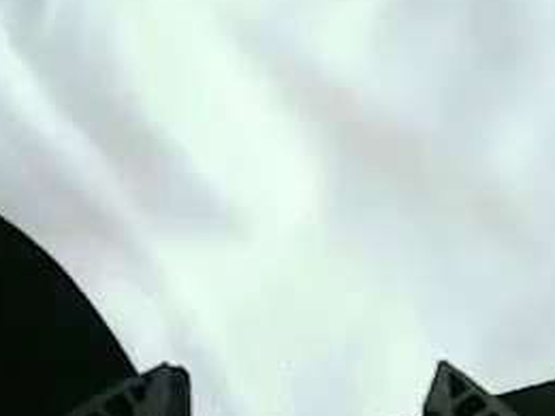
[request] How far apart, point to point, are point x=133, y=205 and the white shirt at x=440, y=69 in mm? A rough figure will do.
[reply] 56mm.
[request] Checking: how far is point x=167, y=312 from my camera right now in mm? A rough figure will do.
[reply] 176mm.
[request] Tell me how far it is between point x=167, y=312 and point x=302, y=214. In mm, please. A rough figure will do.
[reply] 32mm.
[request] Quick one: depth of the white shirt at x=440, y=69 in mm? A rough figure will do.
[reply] 154mm.
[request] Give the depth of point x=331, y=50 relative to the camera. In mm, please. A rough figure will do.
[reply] 152mm.
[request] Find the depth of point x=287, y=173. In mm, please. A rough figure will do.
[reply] 163mm.
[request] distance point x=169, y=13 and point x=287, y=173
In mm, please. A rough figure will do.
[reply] 33mm.
